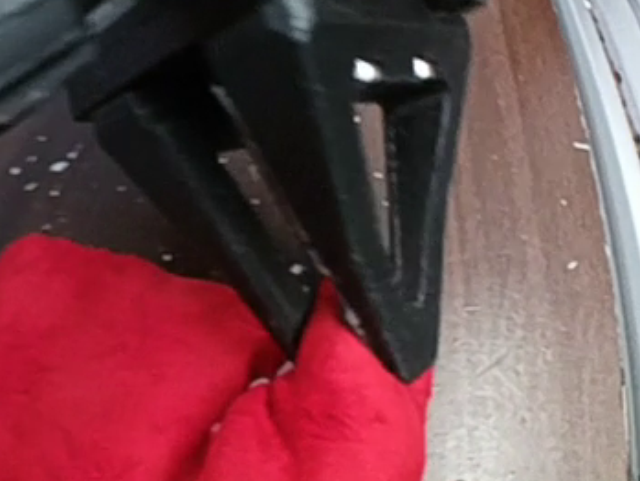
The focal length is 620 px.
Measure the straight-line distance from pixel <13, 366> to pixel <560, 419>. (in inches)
5.6
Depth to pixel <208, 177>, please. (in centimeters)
12.5
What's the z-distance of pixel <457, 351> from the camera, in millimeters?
165
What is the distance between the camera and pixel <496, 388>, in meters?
0.160
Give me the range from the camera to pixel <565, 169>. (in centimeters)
21.2
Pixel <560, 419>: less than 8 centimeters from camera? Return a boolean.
false
